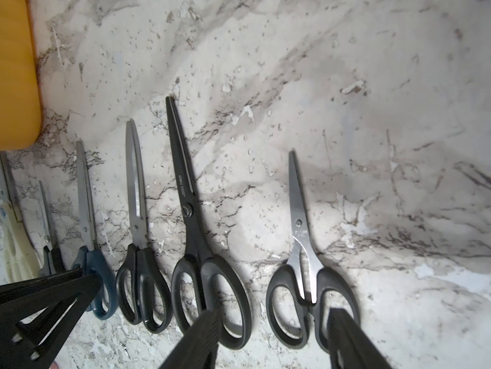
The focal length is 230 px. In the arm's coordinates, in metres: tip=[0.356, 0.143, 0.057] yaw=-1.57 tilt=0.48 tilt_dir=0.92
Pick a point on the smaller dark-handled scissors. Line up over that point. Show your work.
Smaller dark-handled scissors: pixel (326, 280)
Going straight down, the gripper lands at: (299, 269)
Offset right in the picture ≈ 0.018 m
Offset up in the picture ≈ -0.001 m
Picture right, in the arm's axes = (cos(yaw), sin(yaw)) = (cos(-1.57), sin(-1.57)) = (0.001, -1.000)
Picture up, in the arm's axes = (-sin(yaw), cos(yaw)) = (1.000, 0.001)
Move = offset right · picture right + offset up · picture up = 0.018 · (0.001, -1.000) + (-0.001) · (1.000, 0.001) = (-0.001, -0.018) m
New position = tip + move = (0.356, 0.143) + (-0.001, -0.018) = (0.355, 0.125) m
Distance to move = √((-0.001)² + (-0.018)²) = 0.018 m
Lined up before moving (within 0.02 m)? 0.018 < 0.02, so yes
